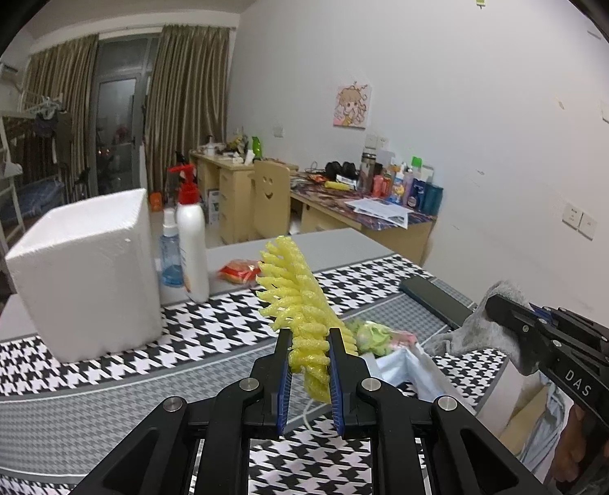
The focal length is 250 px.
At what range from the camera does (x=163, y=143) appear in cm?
290.5

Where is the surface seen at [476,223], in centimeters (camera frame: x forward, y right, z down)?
(96.3, 78.6, -13.1)

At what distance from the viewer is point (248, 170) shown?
1.79m

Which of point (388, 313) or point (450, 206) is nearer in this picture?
point (388, 313)

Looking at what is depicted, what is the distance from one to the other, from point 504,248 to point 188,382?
1.20 metres

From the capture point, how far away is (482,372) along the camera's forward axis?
0.880ft

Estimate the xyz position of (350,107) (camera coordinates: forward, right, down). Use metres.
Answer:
(1.450, 0.292, -0.923)

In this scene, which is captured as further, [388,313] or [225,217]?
[225,217]

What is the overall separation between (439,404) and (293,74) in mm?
2415

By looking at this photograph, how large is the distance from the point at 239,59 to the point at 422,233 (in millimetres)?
3399

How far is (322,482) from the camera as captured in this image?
145mm

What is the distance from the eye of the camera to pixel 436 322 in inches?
14.67

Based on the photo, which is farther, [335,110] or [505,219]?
[335,110]

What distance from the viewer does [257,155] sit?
249.2 cm

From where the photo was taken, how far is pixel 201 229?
0.32 m

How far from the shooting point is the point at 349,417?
0.07m

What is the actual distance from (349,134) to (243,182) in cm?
82.0
